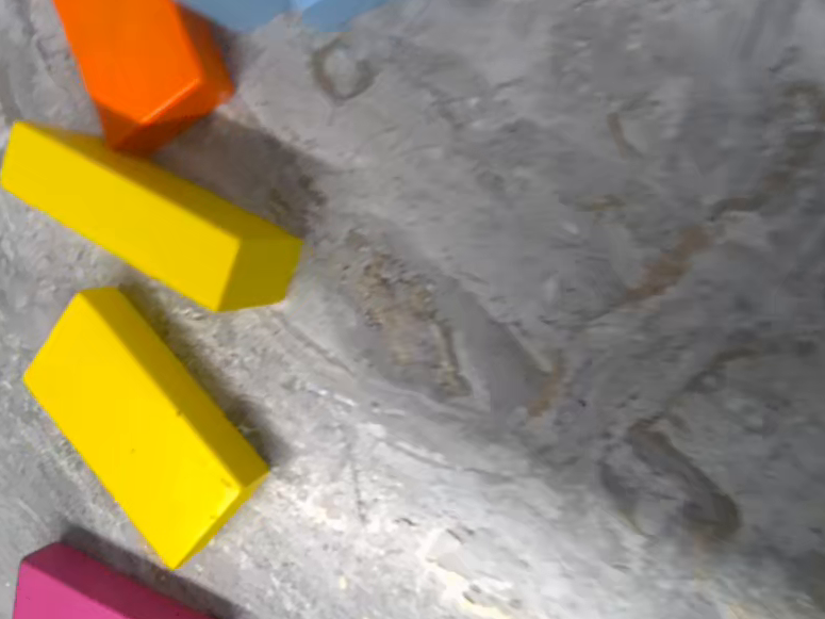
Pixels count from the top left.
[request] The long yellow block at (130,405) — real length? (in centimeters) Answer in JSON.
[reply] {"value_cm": 6.1}
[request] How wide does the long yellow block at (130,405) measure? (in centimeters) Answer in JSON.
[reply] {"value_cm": 3.3}
